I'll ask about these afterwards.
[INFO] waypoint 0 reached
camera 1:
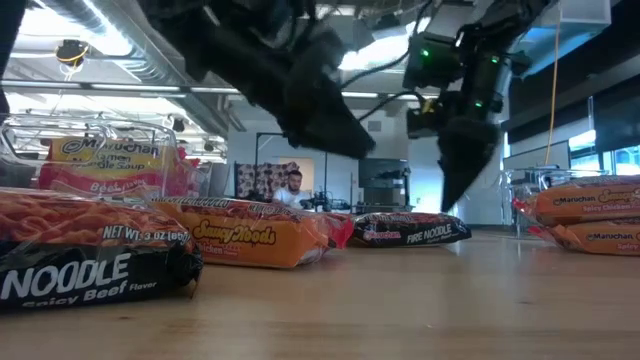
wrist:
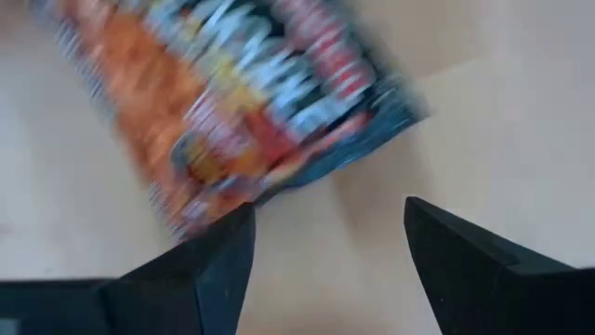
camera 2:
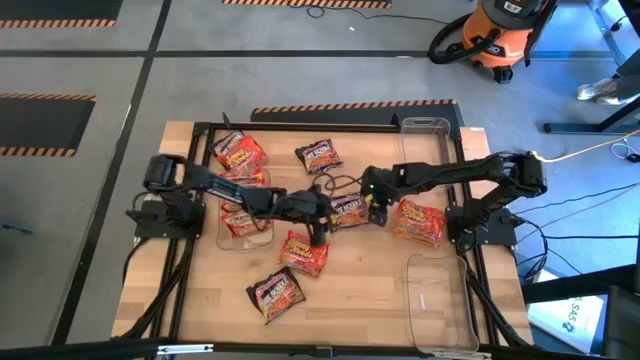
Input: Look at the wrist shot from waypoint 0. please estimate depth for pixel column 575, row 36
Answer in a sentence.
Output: The range from the camera to pixel column 575, row 36 is 5.1 inches.
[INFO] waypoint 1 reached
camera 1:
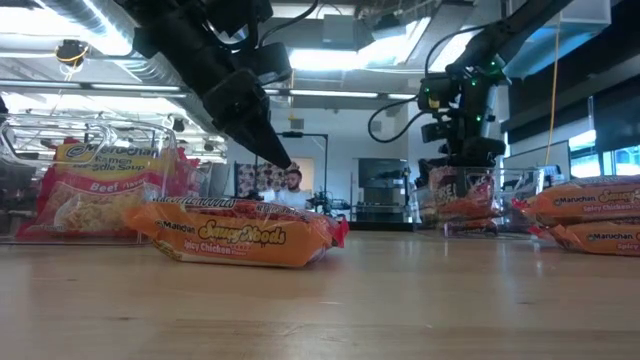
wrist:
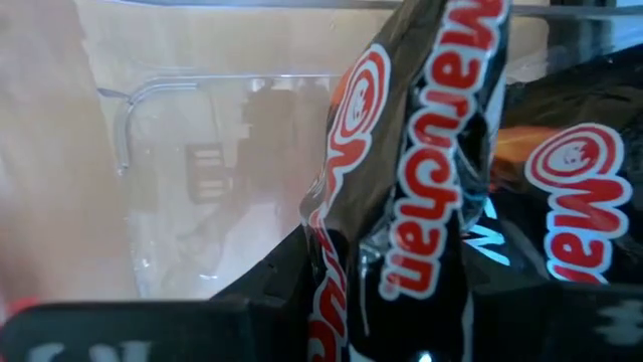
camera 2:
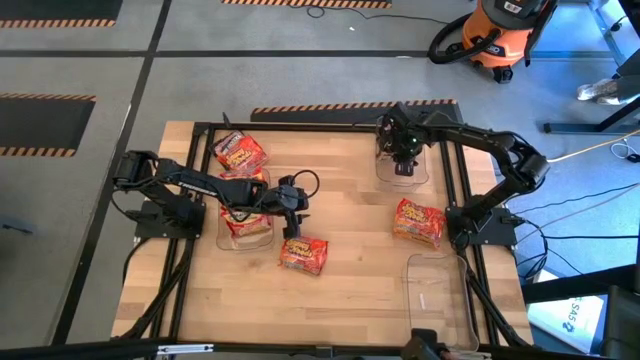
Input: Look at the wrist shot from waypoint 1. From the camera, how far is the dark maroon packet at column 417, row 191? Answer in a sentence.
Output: From the lens, the dark maroon packet at column 417, row 191 is about 2.1 inches away.
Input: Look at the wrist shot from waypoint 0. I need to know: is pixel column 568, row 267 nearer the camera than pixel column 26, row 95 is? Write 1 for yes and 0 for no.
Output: 1
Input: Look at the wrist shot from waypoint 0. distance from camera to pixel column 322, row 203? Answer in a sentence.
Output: The depth at pixel column 322, row 203 is 5.2 inches.
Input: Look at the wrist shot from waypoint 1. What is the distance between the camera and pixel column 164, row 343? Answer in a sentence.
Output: The estimated depth of pixel column 164, row 343 from the camera is 1.4 inches.
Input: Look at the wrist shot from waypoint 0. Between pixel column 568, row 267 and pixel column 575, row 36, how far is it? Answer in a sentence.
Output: The straight-line distance between pixel column 575, row 36 and pixel column 568, row 267 is 4.8 inches.
